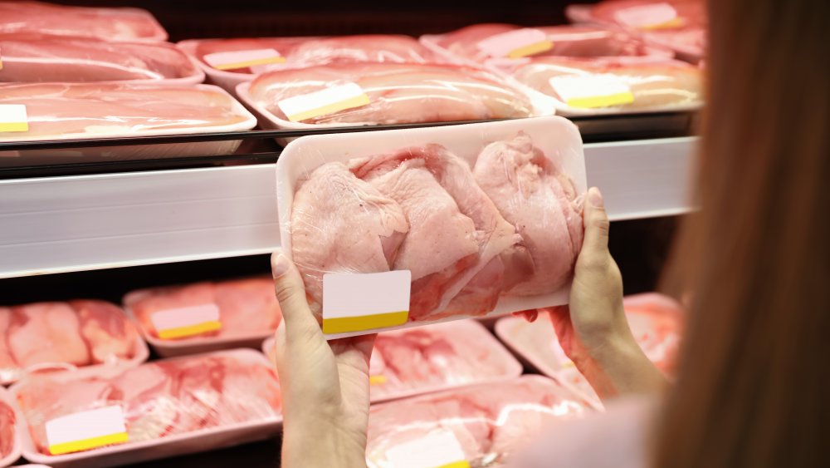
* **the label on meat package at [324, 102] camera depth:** 97 centimeters
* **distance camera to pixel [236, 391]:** 119 centimeters
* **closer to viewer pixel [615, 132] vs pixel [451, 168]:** pixel [451, 168]
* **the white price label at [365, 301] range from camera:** 86 centimeters
